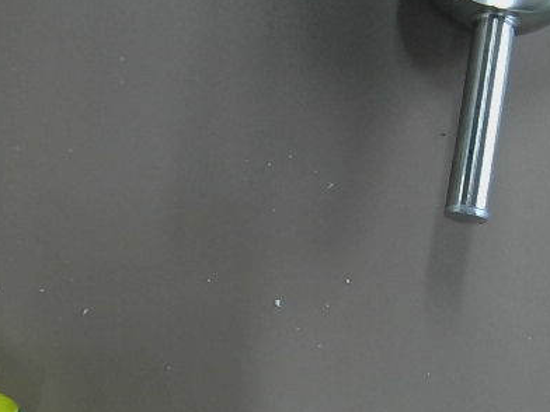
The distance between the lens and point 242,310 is 33.0 cm.
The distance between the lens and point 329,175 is 33.4 cm.
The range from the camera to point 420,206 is 33.1 cm.
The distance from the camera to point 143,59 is 34.3 cm.
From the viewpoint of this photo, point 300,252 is 33.1 cm away.
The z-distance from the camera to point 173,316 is 33.1 cm.
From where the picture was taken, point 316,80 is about 33.9 cm away.
